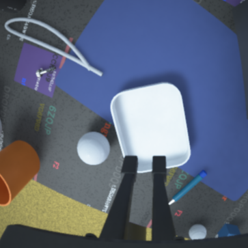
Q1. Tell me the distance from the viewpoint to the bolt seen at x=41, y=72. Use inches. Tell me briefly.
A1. Around 13.6 inches.

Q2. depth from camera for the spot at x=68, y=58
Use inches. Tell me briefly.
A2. I'd say 13.4 inches.

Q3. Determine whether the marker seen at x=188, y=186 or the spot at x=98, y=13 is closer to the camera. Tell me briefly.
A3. the spot at x=98, y=13

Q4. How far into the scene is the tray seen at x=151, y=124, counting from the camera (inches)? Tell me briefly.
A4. It's 13.7 inches away.

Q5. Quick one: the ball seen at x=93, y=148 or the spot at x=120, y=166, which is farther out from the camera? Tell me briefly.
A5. The spot at x=120, y=166, I'd say.

